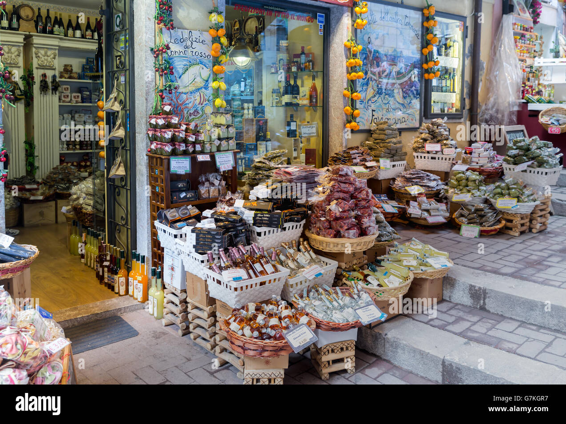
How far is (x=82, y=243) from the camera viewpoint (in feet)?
19.6

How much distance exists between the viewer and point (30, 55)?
27.7 ft

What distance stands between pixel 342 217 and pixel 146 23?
2.42 meters

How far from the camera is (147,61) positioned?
180 inches

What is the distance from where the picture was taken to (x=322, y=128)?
265 inches

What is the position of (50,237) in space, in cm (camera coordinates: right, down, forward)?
(-318, 35, 700)

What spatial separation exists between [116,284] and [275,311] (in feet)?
6.79

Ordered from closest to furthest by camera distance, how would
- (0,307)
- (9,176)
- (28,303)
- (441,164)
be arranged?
1. (0,307)
2. (28,303)
3. (441,164)
4. (9,176)

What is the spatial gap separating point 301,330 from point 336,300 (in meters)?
0.56

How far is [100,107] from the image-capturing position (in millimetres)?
5511

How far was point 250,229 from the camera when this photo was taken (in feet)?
13.6

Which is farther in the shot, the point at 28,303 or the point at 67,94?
the point at 67,94

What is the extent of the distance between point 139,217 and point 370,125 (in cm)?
355

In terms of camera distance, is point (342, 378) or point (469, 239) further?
point (469, 239)

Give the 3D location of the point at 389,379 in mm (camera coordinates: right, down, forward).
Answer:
(733, 1158, 3533)

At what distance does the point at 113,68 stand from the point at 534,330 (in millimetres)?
4493

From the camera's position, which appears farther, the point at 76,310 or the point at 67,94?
the point at 67,94

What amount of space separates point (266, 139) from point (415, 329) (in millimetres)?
3185

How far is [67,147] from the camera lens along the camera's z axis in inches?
357

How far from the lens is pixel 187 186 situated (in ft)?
15.3

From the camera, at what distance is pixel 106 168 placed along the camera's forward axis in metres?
5.47

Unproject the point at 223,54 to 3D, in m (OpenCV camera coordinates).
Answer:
(-0.58, -1.54, 5.01)

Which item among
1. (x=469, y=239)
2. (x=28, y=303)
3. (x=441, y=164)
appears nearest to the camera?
(x=28, y=303)
